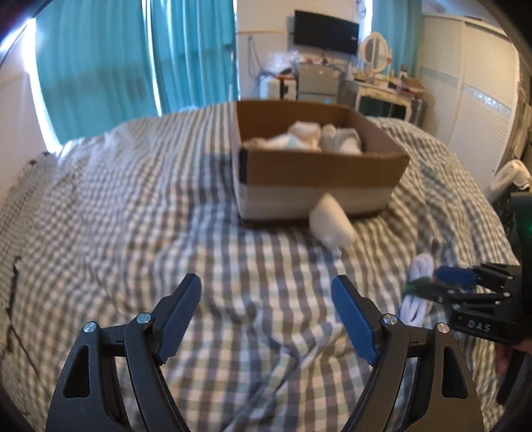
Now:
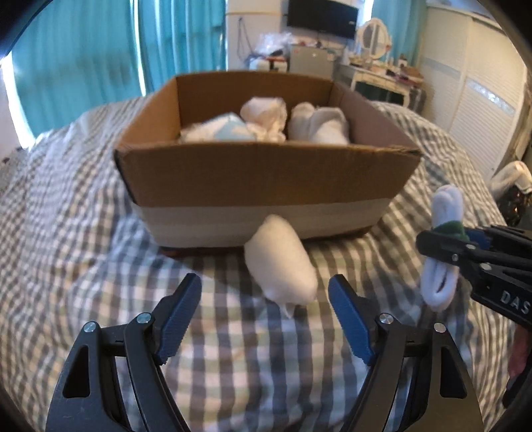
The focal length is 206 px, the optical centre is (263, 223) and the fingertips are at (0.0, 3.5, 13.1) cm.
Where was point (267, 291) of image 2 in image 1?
[326, 237]
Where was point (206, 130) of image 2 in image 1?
[277, 143]
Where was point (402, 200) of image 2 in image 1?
[402, 193]
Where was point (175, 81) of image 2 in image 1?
[235, 105]
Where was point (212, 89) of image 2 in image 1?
[263, 113]
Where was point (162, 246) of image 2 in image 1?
[247, 218]
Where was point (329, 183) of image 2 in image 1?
[356, 176]
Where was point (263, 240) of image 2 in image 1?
[322, 207]
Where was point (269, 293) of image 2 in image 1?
[327, 238]
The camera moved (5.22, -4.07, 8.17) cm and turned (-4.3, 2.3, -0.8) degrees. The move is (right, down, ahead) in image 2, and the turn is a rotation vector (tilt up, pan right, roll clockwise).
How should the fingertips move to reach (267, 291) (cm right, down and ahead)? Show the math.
Same point in image 1: (326, 237)
Lens distortion: small
Corrected for the turn = (326, 237) rotated by (4.3, -2.3, 0.8) degrees = (317, 222)
Disparity in y = 222 - 291 = -69 px
Pixels from centre = 222 - 223 = -1 px
Depth = (focal length * move down - pixels from centre * move ahead) / disparity = (206 * (-4.07) - (-1) * 8.17) / (-69) = (-838.42 - (-8.17)) / (-69) = -830.25 / (-69) = 12.0 cm
Right of the camera = (x - centre x) * depth / focal length = (267 - 263) * 12.0 / 206 = 0.2 cm
Down from the camera = (y - centre y) * depth / focal length = (291 - 223) * 12.0 / 206 = 4.0 cm
From the fingertips = (right, down, depth) - fingertips = (0.2, 4.0, 12.0) - (0.0, 3.5, 13.1) = (0.2, 0.5, -1.1) cm
Would the fingertips close on that exact spot? yes
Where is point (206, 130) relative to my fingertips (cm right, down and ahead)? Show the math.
Same point in image 1: (277, 143)
Lens distortion: too large to triangulate
Estimated depth ~ 14.2 cm
Right of the camera ~ -4.4 cm
Down from the camera ~ -7.1 cm
From the fingertips = (right, down, depth) - fingertips = (-4.4, -7.1, 14.2) - (0.0, 3.5, 13.1) = (-4.4, -10.6, 1.1) cm
Would the fingertips close on that exact spot? no
